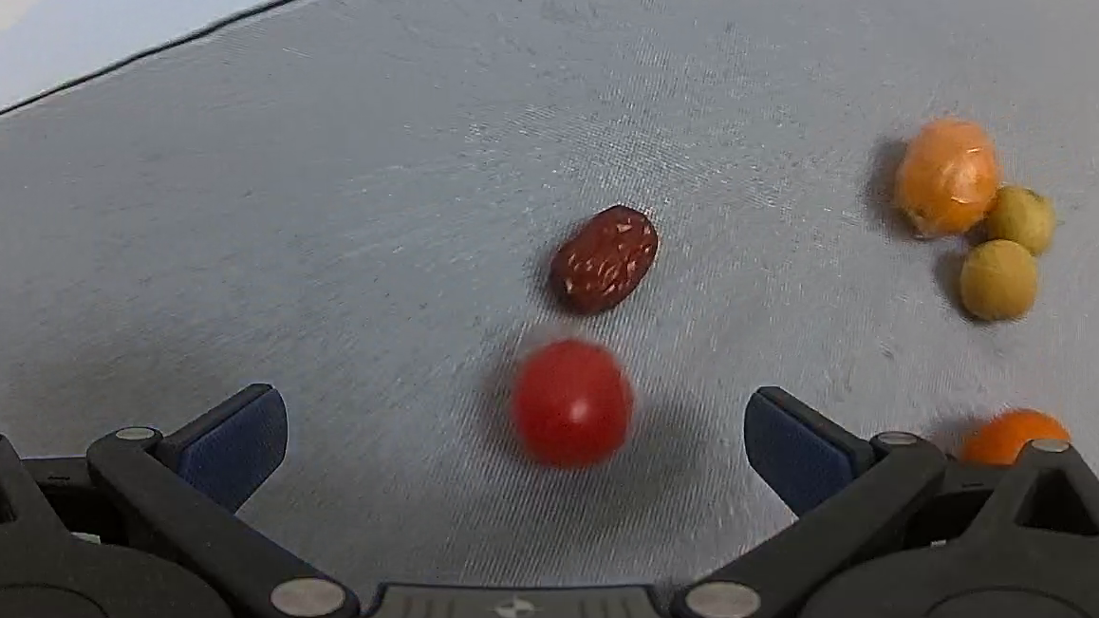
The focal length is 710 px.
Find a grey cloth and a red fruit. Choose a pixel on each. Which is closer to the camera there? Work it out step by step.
Grey cloth: pixel (327, 198), depth ≈ 20.0 cm
Red fruit: pixel (575, 400), depth ≈ 15.1 cm
Compare the depths: 15.1 < 20.0
Answer: red fruit
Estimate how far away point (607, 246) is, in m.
0.182
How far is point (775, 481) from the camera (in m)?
0.119
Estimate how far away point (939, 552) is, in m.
0.061
